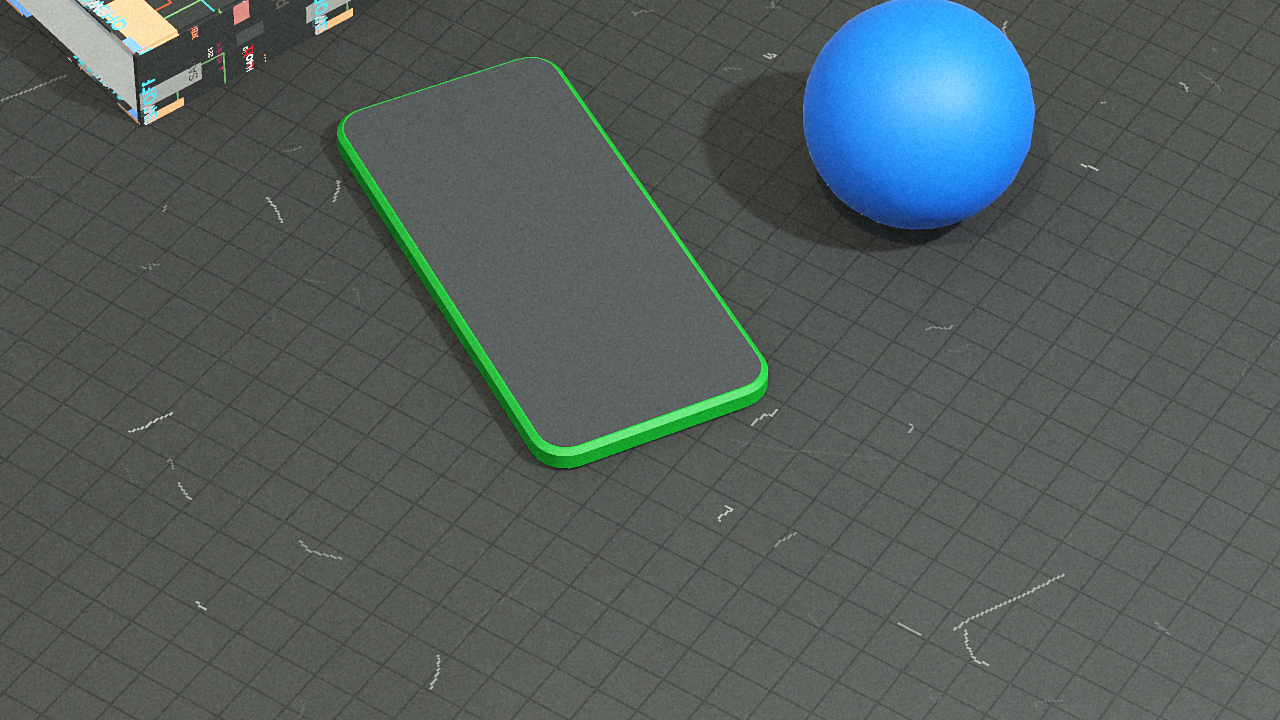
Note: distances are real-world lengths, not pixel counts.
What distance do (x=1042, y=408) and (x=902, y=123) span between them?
0.089 m

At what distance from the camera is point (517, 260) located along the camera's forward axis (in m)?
1.197

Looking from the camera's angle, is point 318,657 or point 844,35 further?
point 844,35

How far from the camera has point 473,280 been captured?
1191mm

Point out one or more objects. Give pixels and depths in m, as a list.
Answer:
- phone (551, 262): 1.197 m

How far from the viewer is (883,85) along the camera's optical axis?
117.6cm

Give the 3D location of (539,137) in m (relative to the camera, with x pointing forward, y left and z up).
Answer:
(1.231, 0.030, 0.065)

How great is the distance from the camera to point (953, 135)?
117.5cm

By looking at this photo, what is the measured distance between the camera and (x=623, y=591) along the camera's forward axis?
1.125 meters

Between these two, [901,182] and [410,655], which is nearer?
[410,655]

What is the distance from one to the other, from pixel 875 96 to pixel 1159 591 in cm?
16.2

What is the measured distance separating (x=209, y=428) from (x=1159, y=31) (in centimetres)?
32.7

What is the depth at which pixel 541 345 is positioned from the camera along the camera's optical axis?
117.4 cm

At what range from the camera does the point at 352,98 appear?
125.2cm

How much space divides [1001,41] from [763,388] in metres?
0.122

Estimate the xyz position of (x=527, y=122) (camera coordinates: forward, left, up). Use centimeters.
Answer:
(123.5, 3.3, 7.0)

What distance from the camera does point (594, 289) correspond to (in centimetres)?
119.0
